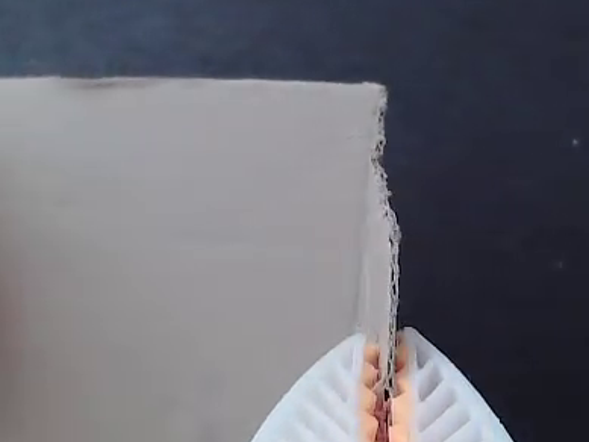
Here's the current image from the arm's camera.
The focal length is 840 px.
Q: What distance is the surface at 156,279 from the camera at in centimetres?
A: 20.3 cm
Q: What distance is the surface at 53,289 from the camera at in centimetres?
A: 21.9 cm
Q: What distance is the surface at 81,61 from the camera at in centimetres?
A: 38.3 cm
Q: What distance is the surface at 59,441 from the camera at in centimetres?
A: 21.7 cm
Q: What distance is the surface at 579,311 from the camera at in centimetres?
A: 26.5 cm
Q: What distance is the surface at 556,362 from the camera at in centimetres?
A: 26.3 cm
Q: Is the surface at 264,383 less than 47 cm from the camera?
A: Yes
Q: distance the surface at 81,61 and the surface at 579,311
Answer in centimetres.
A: 25.4 cm
